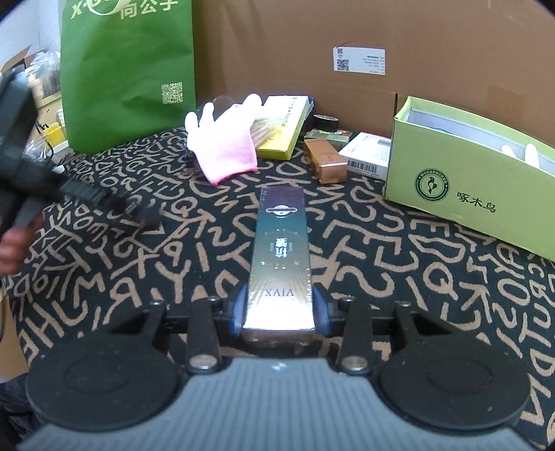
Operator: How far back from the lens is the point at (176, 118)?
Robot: That's 18.1in.
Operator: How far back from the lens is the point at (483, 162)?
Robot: That's 6.7in.
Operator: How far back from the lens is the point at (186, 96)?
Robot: That's 17.0in.
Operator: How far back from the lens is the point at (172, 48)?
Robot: That's 14.3in.
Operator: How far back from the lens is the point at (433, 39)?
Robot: That's 9.2in.
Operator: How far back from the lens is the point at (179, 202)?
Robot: That's 10.6in.
